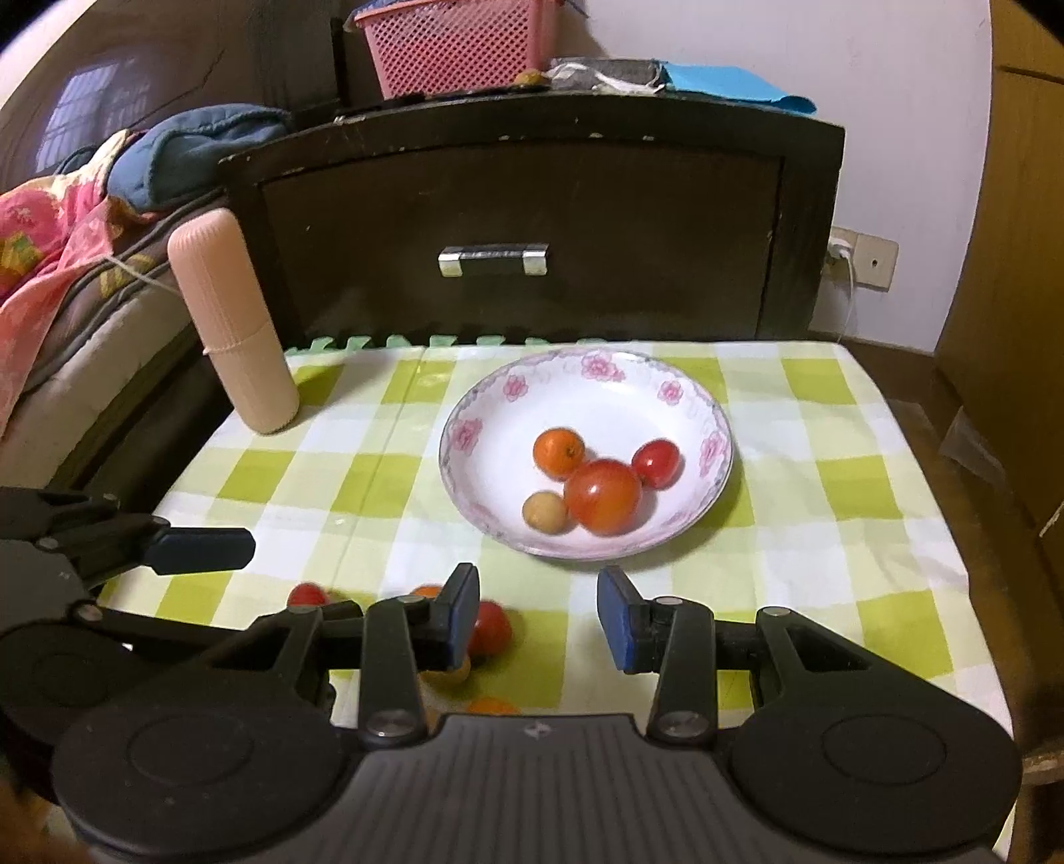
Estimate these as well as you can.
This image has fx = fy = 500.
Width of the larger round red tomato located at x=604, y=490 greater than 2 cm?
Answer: Yes.
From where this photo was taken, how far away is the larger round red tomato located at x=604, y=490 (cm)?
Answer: Around 25.8 cm.
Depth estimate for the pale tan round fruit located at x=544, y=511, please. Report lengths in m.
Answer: That's 0.269 m.
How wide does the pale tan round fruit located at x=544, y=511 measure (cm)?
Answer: Close to 2.6 cm.
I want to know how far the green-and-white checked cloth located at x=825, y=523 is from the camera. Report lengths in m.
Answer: Roughly 0.269 m.
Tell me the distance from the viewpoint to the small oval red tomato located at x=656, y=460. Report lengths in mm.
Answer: The small oval red tomato located at x=656, y=460 sits about 287 mm away.
